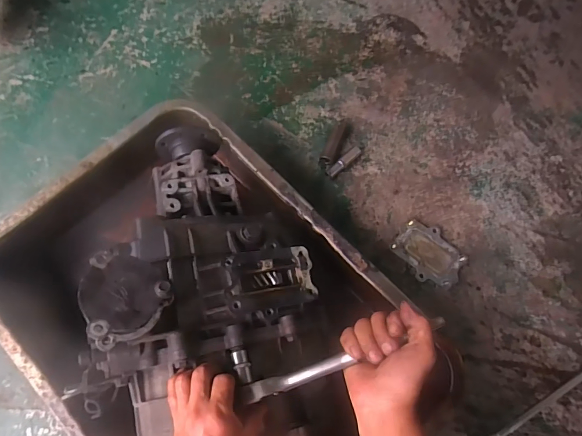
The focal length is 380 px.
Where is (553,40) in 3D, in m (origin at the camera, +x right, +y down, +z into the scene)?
(0.539, -0.365, 0.780)

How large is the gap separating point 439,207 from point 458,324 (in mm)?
206

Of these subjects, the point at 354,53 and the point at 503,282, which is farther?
the point at 354,53

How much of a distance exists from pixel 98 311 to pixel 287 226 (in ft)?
0.932

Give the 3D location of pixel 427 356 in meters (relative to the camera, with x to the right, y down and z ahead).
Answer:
(0.130, 0.131, 0.361)

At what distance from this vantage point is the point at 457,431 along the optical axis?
58.6 centimetres

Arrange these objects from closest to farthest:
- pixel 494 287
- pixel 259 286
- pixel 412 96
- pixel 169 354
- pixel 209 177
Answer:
pixel 169 354, pixel 259 286, pixel 209 177, pixel 494 287, pixel 412 96

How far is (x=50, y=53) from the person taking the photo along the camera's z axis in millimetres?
754

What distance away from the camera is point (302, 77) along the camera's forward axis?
0.757 metres

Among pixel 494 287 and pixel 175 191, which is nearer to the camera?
pixel 175 191

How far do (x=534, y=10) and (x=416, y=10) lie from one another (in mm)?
250

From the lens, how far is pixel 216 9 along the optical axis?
79.1 cm

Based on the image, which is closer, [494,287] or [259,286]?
[259,286]

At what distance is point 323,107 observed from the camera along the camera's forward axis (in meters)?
0.742

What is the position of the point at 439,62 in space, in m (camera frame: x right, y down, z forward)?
(0.306, -0.320, 0.779)

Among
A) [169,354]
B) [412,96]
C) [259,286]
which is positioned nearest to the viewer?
[169,354]

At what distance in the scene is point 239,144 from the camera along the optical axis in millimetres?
597

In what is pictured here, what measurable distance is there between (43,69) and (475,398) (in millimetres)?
980

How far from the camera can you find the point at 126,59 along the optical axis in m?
0.753

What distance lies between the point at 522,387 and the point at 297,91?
0.646 meters

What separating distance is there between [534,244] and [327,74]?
49.6 centimetres

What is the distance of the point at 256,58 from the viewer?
762 mm

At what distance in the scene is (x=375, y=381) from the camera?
0.366m
